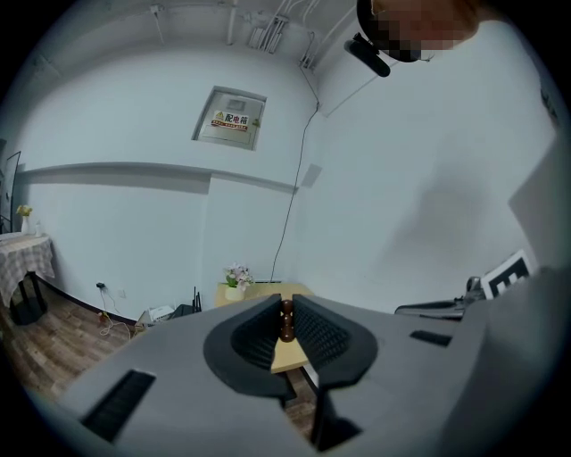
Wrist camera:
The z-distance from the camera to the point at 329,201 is eight hundred forty-five millimetres.
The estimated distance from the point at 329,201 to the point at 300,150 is five hundred millimetres.
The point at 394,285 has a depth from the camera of four hundred thirty millimetres.
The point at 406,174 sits four hundred twenty-two millimetres from the camera.
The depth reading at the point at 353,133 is six hundred sixty-nine millimetres.
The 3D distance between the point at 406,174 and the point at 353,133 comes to four hundred forty-one millimetres.
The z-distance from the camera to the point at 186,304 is eight hundred ninety-five millimetres.
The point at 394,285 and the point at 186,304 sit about one thousand four hundred twenty-four millimetres from each other.
